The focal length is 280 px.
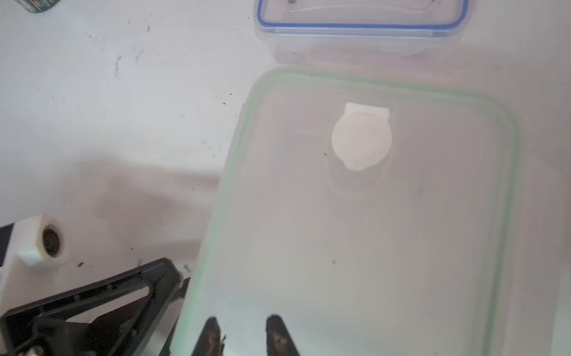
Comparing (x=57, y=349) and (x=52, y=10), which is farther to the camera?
(x=52, y=10)

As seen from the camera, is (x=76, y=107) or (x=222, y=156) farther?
(x=76, y=107)

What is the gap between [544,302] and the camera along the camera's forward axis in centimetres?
20.0

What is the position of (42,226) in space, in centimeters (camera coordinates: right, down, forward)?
(-16.4, 3.1, 17.0)

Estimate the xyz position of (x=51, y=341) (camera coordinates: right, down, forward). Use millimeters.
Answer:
(-110, 72, 120)

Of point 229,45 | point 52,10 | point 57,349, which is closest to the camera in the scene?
point 57,349

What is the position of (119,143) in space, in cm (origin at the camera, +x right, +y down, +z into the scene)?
(-16.7, -3.2, 26.4)

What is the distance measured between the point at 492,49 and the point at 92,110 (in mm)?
361

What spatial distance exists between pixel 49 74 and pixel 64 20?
0.069m

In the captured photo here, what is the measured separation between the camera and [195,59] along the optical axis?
270 mm

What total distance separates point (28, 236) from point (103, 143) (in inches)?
5.00

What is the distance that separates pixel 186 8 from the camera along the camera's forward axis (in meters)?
0.285

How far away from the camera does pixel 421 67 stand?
0.238 m

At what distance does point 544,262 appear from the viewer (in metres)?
0.204

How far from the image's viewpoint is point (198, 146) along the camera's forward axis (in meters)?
0.251

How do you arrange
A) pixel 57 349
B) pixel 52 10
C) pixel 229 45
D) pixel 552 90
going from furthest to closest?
pixel 52 10 > pixel 229 45 > pixel 552 90 > pixel 57 349

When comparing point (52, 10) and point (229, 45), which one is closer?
point (229, 45)

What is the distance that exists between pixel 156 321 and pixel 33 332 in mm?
55

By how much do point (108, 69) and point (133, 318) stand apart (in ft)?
0.859

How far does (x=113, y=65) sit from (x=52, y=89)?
84mm

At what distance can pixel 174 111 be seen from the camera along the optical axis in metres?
0.261

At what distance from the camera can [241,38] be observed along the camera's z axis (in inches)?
10.51

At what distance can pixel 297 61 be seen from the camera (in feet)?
0.829
